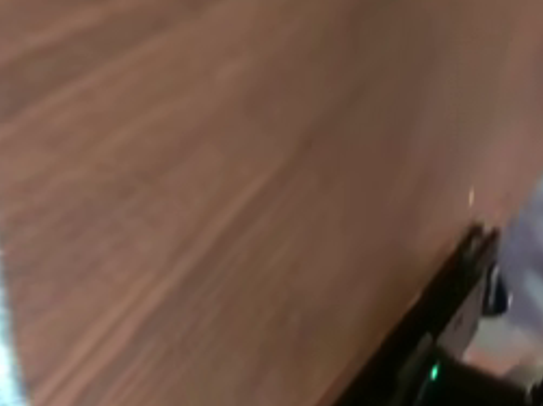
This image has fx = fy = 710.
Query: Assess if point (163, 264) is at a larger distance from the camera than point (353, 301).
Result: no
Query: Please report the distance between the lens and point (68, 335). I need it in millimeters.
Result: ~214 mm
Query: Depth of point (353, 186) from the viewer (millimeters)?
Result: ~359 mm
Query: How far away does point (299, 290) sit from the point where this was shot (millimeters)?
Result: ~343 mm
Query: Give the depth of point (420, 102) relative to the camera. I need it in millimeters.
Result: ~397 mm
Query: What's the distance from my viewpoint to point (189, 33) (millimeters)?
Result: ~223 mm
